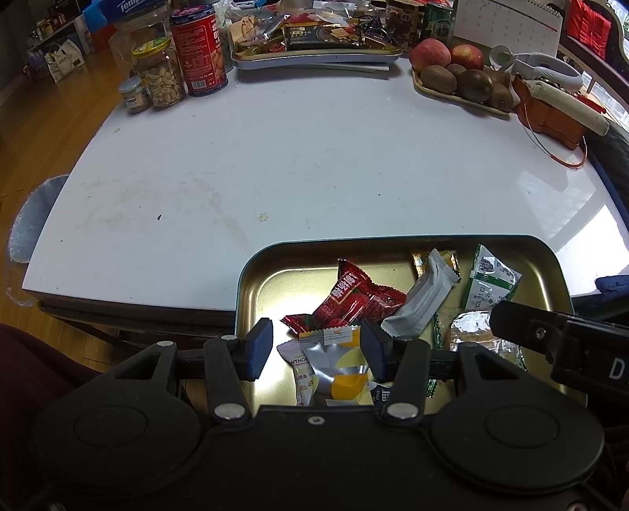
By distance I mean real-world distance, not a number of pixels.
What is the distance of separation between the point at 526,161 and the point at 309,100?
0.348 meters

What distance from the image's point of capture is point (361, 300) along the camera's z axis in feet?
0.688

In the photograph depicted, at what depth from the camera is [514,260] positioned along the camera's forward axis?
10.08 inches

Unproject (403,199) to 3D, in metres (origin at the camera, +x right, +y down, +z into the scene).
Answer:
(0.094, -0.062, 0.306)

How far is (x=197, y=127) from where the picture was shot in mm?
374

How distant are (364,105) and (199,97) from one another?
0.276 m

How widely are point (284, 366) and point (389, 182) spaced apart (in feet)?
0.735

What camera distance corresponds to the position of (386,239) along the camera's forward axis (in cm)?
23.8

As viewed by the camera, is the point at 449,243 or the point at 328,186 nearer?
the point at 449,243

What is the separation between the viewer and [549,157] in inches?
14.27

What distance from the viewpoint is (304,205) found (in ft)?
0.986

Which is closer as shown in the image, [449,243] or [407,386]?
[407,386]

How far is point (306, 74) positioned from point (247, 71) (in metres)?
0.114

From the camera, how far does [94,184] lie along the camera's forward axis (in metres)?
0.330

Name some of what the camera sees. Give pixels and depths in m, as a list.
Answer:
- silver-and-yellow packet (340,366): 0.189 m
- orange box (550,114): 0.354 m
- green-and-white packet (491,281): 0.219 m
- gold tin tray (245,275): 0.226 m
- white packet (425,305): 0.217 m
- red packet (354,299): 0.209 m

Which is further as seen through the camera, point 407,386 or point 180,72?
point 180,72

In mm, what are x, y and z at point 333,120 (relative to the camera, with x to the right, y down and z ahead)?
(23, -185, 372)

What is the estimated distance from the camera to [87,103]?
1.038 meters
